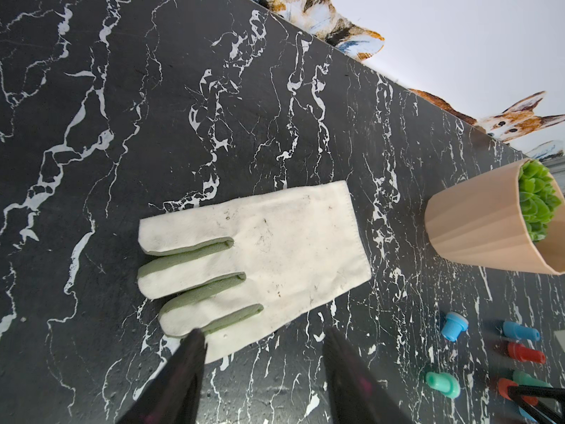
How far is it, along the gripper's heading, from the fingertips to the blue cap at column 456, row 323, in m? around 0.173 m
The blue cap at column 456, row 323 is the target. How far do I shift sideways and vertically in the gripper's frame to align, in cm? 27.6 cm to the right, 20.8 cm down
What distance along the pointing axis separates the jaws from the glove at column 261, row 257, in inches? around 5.5 in
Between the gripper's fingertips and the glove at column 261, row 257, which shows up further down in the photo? the gripper's fingertips
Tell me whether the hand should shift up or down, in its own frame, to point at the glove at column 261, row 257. down
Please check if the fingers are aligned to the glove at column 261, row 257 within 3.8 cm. no
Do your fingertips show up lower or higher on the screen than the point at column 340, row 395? higher
